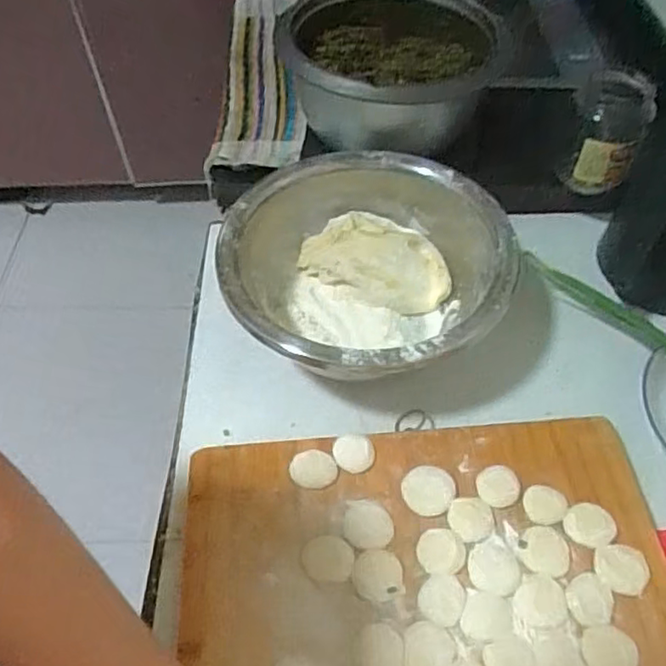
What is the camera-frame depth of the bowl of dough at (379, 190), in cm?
62.4
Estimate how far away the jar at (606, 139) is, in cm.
65.8
